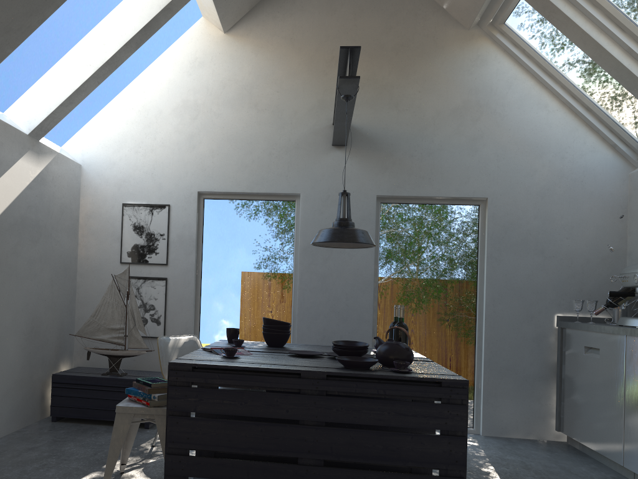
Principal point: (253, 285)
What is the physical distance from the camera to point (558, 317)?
15.6ft

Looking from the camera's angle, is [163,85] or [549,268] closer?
[549,268]

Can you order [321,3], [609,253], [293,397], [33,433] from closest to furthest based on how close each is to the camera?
[293,397]
[33,433]
[609,253]
[321,3]

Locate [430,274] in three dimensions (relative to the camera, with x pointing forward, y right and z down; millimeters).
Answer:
(5007, 1641, -110)

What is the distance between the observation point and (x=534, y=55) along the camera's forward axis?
4757 millimetres

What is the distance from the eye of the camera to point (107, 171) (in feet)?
17.4

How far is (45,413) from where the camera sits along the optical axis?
4794 millimetres

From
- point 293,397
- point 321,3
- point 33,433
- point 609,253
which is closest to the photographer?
point 293,397

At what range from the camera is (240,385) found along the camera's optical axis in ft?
9.19

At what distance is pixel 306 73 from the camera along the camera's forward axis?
5.10m

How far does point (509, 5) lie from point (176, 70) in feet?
9.73

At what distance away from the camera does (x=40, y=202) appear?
4.59 m

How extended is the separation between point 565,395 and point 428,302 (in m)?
1.35

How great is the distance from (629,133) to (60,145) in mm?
12105

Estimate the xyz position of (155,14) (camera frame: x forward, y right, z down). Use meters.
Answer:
(4.25, -0.73, -2.12)

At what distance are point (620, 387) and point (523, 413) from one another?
1105 mm

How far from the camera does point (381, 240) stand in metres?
5.07

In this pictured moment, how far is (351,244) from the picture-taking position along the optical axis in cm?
382

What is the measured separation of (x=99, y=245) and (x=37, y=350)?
1215 mm

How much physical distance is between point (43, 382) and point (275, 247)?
2418 millimetres

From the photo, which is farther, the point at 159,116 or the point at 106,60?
the point at 159,116

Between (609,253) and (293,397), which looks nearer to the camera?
(293,397)

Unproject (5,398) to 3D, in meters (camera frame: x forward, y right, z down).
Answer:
(4.16, -1.89, 0.86)
